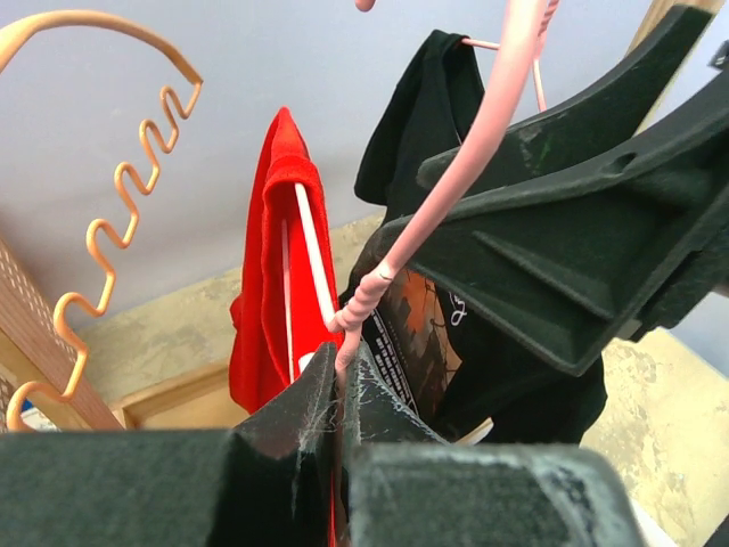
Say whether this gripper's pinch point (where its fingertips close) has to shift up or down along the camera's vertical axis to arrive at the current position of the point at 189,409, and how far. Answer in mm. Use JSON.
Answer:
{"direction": "down", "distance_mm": 150}

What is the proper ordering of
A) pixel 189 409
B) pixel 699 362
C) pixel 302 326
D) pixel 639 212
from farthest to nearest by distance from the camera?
1. pixel 699 362
2. pixel 189 409
3. pixel 302 326
4. pixel 639 212

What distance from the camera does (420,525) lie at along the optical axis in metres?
0.029

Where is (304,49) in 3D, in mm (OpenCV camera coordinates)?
(-87, -302, 584)

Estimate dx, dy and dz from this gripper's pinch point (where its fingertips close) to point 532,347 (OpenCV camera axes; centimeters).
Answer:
(6.1, -0.2, -0.4)

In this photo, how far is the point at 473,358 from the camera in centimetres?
41.0

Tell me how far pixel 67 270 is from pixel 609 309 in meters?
0.666

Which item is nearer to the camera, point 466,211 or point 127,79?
point 466,211

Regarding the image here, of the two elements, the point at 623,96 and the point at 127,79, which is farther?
the point at 127,79

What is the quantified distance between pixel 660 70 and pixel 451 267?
83 millimetres

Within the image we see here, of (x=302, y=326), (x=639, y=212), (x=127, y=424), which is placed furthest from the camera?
(x=127, y=424)

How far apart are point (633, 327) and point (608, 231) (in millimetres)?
41

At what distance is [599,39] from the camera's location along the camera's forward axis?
28.16 inches

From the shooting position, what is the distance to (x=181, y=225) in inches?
25.63

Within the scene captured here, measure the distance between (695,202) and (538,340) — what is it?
0.059m

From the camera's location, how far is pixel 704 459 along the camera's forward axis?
60.6 cm

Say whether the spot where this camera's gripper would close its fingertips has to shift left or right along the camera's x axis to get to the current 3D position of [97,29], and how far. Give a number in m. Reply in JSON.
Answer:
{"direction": "left", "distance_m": 0.269}

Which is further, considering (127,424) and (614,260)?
(127,424)

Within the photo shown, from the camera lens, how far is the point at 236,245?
2.420 ft

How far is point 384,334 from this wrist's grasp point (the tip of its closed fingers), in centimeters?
42.0

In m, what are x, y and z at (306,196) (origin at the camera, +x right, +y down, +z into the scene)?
(-0.030, -0.038, 0.207)

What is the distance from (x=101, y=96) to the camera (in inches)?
19.07

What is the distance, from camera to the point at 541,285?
0.470 ft

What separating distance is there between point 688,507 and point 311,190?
65.4 centimetres

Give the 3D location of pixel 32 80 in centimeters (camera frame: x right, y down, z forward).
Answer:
(-34.0, -19.8, 44.1)

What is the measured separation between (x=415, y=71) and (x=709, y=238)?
0.461 metres

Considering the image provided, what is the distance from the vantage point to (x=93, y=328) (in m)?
0.658
